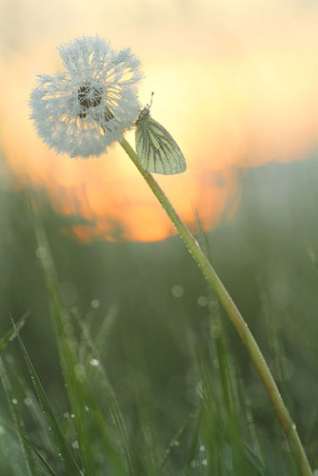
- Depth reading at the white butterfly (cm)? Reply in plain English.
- Depth: 33.5 centimeters.
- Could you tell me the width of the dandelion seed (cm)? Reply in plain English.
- Just about 4.3 centimeters.
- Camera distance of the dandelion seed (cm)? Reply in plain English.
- 32.1 centimeters or so.
